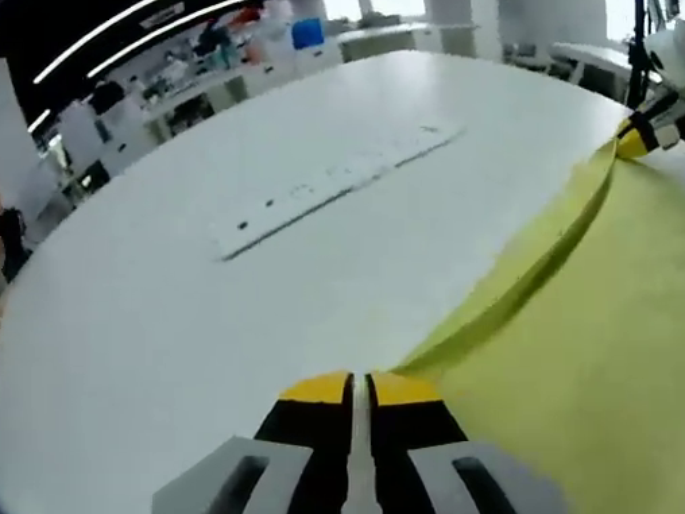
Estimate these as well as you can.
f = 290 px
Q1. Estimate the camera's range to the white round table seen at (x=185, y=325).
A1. about 18.9 cm

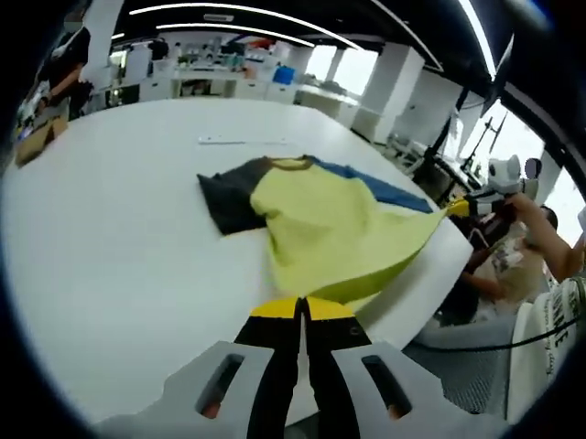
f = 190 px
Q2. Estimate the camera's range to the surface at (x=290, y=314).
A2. about 9.1 cm

